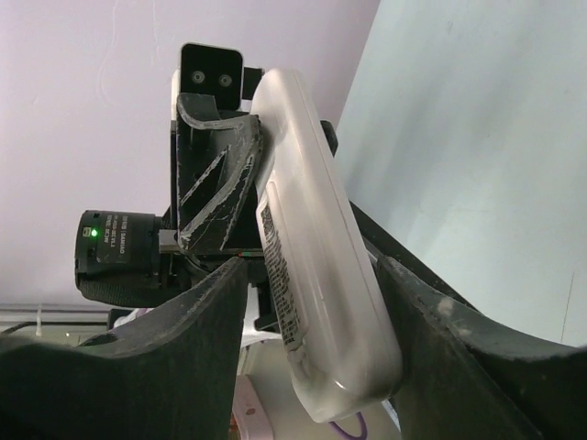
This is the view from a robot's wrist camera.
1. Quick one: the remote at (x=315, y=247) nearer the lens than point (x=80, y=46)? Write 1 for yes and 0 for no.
1
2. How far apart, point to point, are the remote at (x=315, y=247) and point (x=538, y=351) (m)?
0.068 metres
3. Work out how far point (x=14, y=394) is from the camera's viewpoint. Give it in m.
0.039 metres
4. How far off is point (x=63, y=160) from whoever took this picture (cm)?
57.6 centimetres
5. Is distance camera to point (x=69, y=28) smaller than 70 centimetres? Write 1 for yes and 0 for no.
1
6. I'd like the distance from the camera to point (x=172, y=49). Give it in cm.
56.2 centimetres
